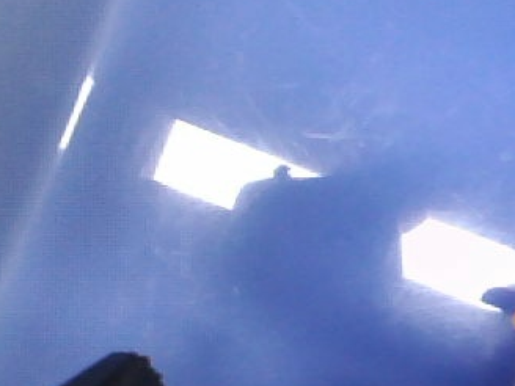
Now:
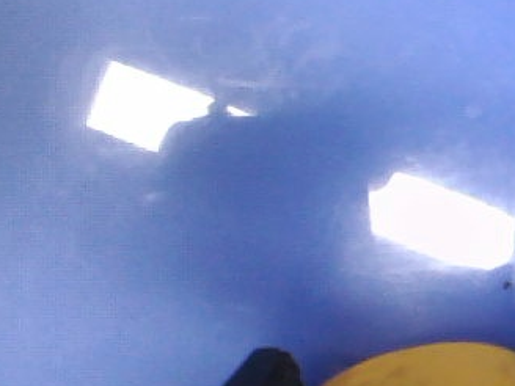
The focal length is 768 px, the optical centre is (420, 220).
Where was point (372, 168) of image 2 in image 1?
[424, 203]
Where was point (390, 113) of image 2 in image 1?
[438, 158]
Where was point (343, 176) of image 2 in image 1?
[400, 209]
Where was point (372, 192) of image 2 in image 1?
[424, 222]
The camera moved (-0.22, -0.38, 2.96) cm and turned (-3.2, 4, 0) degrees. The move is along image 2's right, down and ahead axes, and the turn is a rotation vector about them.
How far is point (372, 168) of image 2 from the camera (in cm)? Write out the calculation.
Match in image 1: (424, 203)
Lens distortion: small
Corrected for the turn = (424, 203) rotated by (3.2, -4, 0) degrees = (370, 160)
Disparity in y = 160 - 168 = -8 px, too small to triangulate
Depth ≈ 13.1 cm
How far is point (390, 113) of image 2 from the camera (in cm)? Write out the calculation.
Match in image 1: (438, 158)
Lens distortion: small
Corrected for the turn = (438, 158) rotated by (3.2, -4, 0) degrees = (384, 115)
Disparity in x = 384 - 390 = -6 px, too small to triangulate
Depth ≈ 13.1 cm
